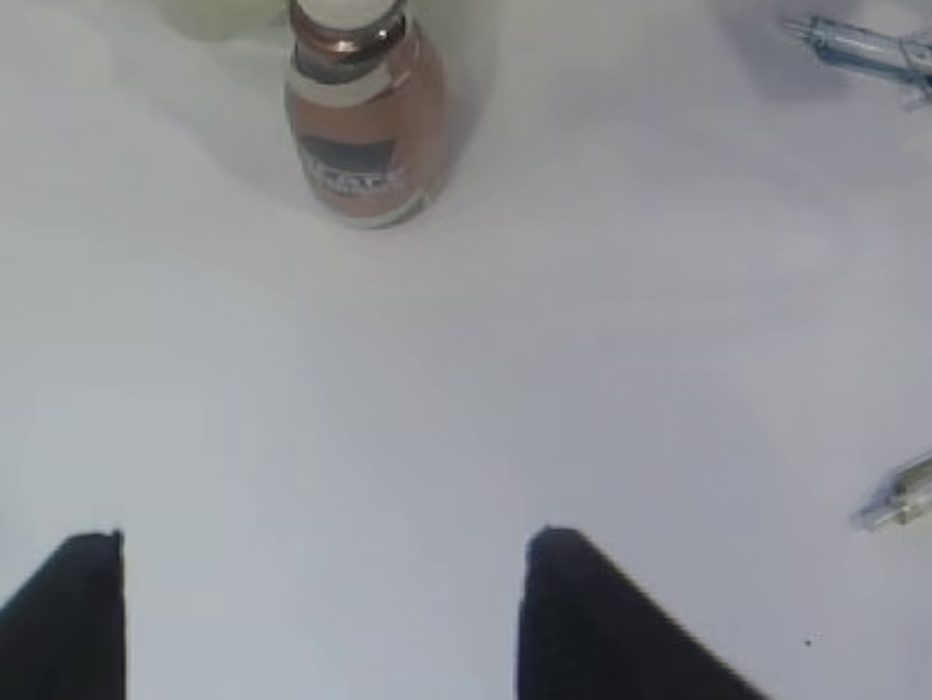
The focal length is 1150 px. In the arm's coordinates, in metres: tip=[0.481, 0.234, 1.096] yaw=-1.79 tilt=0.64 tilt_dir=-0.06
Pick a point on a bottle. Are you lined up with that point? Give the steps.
Bottle: at (368, 90)
Where the gripper would land if lowered straight down: (411, 619)
Error right in the picture ≈ -0.007 m
Error up in the picture ≈ 0.159 m
Picture right, in the arm's axes = (cos(yaw), sin(yaw)) = (cos(-1.79), sin(-1.79)) = (-0.217, -0.976)
Picture up, in the arm's axes = (-sin(yaw), cos(yaw)) = (0.976, -0.217)
Move = error right · picture right + error up · picture up = -0.007 · (-0.217, -0.976) + 0.159 · (0.976, -0.217) = (0.157, -0.028) m
Goal = tip + move = (0.481, 0.234) + (0.157, -0.028) = (0.638, 0.206) m
Distance to move = √(0.157² + (-0.028)²) = 0.159 m
Lined up (within 0.02 m)? 0.159 ≥ 0.02, so no
